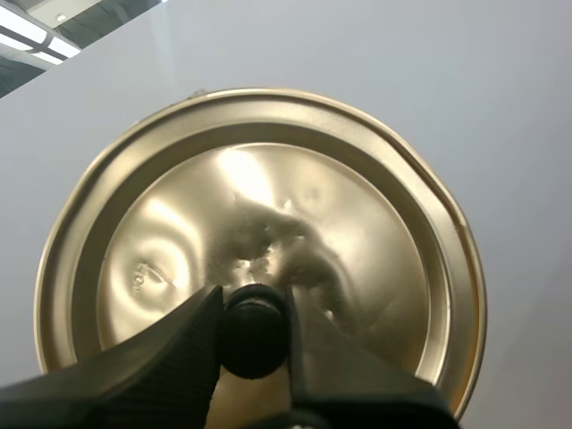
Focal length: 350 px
<question>What's the camera depth reading for pixel (285, 65)?</question>
<answer>42.9 centimeters</answer>
<question>Along the viewing direction, how far away is pixel (318, 24)?</question>
<answer>43.0 centimeters</answer>
<question>Please report the distance between the lens and pixel (465, 137).</question>
<answer>42.2 centimeters</answer>
<question>depth from camera for pixel (113, 55)</question>
<answer>42.9 centimeters</answer>
